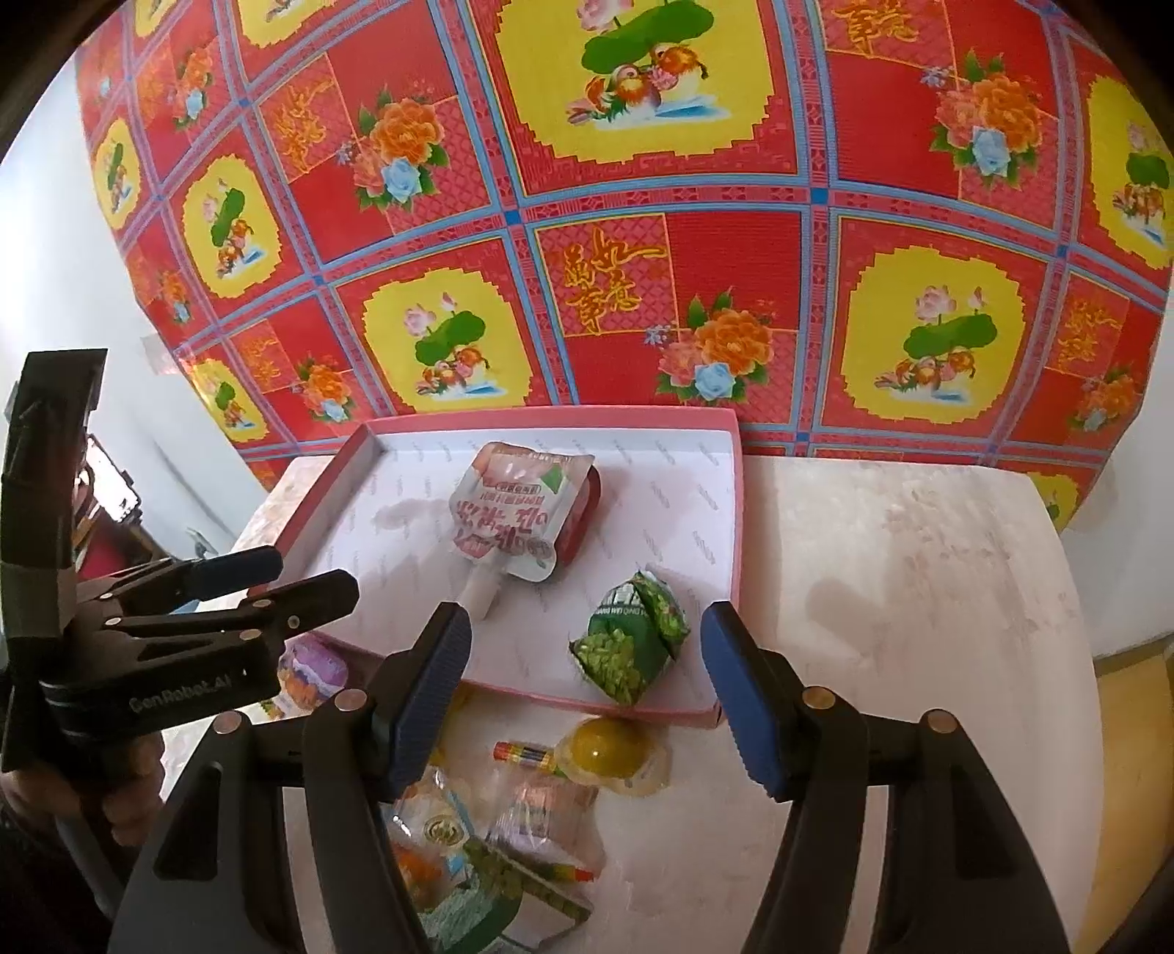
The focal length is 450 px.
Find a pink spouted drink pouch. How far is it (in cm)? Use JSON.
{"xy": [521, 514], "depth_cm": 22.8}
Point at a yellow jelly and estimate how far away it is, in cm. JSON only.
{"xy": [609, 748], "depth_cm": 15.1}
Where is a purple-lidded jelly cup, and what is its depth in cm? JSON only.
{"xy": [312, 671], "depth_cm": 19.6}
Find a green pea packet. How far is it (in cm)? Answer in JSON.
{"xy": [635, 646], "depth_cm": 16.2}
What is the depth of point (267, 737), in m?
0.060
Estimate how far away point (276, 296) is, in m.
0.250
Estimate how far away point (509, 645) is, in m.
0.209
